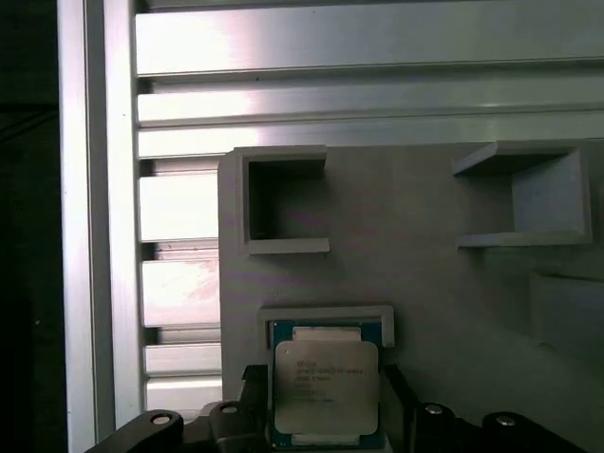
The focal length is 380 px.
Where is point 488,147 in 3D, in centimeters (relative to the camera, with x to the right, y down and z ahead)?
(6.9, -2.9, 14.0)

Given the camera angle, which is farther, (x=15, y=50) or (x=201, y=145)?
(x=15, y=50)

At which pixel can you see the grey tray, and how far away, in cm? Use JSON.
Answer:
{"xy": [435, 274], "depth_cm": 17.1}

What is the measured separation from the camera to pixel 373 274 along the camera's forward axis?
17.1cm

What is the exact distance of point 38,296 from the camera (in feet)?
3.30

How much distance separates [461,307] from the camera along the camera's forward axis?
0.559 ft

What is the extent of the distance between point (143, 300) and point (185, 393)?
0.05 m

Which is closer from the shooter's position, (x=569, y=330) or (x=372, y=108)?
(x=569, y=330)

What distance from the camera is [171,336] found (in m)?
0.18

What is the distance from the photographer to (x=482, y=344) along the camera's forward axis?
17.0 cm

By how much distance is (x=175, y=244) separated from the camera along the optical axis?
0.18 metres

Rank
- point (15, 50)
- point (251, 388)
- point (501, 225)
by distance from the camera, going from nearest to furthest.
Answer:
point (251, 388), point (501, 225), point (15, 50)

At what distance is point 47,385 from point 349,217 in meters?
1.17

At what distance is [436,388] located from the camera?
169 mm

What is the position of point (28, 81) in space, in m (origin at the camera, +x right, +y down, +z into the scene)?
(-0.764, -0.405, 1.040)

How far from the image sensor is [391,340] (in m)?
0.16

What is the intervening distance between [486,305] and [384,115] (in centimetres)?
10.0

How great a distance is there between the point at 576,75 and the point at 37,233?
1.20m
